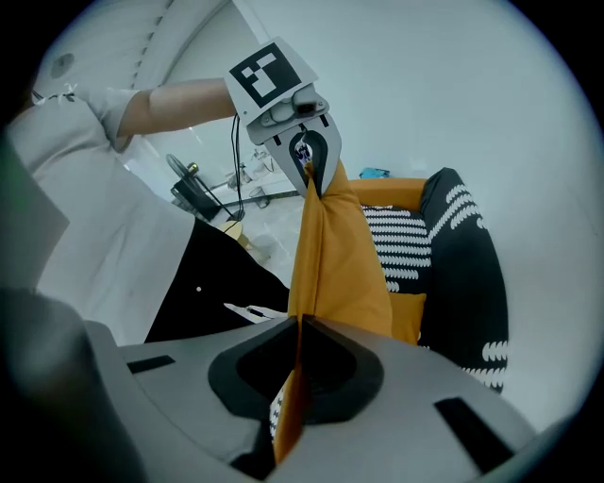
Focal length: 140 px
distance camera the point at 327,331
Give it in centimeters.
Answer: Roughly 8.2cm.
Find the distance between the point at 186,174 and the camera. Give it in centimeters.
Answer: 149.6cm.
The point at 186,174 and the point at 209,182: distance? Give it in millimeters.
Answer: Roughly 1135mm in a straight line.
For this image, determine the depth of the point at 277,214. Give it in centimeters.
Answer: Approximately 190.2cm.
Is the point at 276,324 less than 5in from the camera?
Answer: Yes
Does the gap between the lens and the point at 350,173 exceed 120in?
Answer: No
